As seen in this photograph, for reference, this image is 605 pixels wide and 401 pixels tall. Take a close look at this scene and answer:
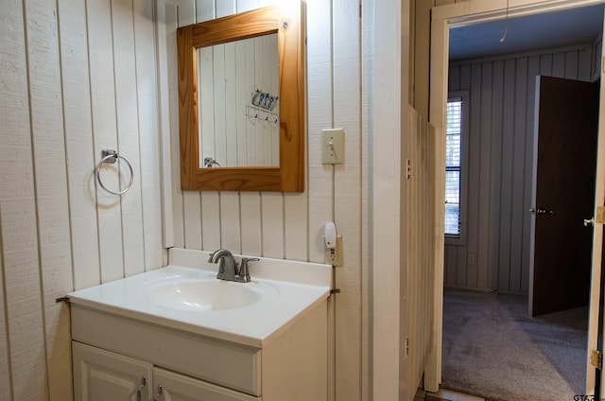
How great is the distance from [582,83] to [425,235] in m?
2.41

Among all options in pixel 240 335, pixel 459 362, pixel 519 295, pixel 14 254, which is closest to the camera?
pixel 240 335

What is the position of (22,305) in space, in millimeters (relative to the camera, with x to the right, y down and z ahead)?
(-926, 348, 1227)

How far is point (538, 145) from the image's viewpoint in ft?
9.94

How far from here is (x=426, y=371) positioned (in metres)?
2.10

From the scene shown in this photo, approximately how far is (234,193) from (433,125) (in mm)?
1161

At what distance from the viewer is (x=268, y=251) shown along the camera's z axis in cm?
153

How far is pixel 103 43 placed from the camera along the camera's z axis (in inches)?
56.8

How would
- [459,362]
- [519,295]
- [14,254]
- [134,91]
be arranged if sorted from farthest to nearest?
[519,295] → [459,362] → [134,91] → [14,254]

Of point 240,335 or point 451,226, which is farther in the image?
point 451,226

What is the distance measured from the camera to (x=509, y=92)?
12.0ft

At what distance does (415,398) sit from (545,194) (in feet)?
6.84

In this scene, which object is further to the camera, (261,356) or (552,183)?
(552,183)

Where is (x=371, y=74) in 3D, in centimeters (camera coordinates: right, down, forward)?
(24, -45, 133)

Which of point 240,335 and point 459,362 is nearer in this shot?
point 240,335

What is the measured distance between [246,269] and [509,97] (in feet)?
11.1

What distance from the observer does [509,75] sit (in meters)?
3.65

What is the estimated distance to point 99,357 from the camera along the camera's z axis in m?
1.29

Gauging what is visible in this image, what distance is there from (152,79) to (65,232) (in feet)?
2.42

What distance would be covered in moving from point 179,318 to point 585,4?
2.26 meters

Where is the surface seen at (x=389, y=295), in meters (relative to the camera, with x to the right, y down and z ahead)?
(0.31, 0.34, 1.33)

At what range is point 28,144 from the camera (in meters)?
1.23

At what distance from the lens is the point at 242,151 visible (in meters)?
1.55
